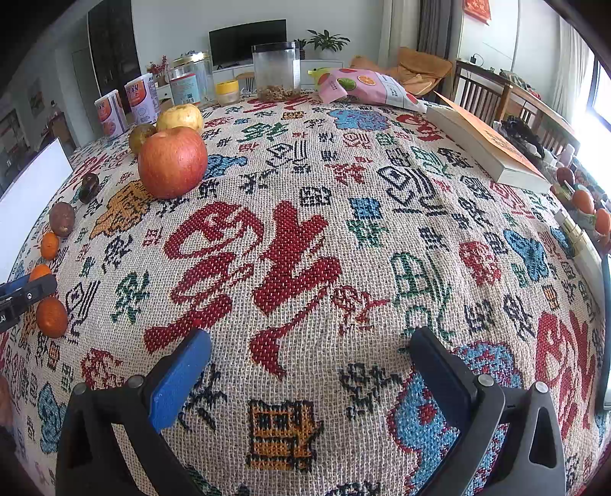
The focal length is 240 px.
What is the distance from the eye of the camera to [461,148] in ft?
0.79

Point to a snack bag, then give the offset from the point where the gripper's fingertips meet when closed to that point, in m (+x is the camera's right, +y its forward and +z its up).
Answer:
[367, 90], offset (0.092, 0.165, 0.313)

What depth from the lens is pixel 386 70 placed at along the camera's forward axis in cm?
144.1

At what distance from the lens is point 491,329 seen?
0.342 ft

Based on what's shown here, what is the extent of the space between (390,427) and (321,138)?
257 millimetres

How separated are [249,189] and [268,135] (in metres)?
0.11

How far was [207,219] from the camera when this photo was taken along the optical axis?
0.16m

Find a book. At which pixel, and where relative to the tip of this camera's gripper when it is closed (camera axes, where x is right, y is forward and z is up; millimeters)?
(485,147), offset (215, 72, 178)

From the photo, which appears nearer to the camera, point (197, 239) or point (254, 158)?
point (197, 239)

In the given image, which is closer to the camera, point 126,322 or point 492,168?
point 126,322

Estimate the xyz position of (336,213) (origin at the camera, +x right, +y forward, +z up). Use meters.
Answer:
(0.019, 0.159, 0.034)

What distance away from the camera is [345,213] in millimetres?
158

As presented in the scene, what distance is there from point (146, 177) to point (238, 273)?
12.0 centimetres

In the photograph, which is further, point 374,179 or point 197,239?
point 374,179

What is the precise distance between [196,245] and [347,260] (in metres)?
0.10

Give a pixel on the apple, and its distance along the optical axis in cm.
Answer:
(173, 162), 14.9 cm

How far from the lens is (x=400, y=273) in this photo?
0.425ft

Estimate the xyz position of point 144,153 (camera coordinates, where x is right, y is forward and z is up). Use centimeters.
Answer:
(-13.4, 14.2, 8.9)

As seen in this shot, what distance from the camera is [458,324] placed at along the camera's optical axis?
10.9 cm

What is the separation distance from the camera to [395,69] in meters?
1.41
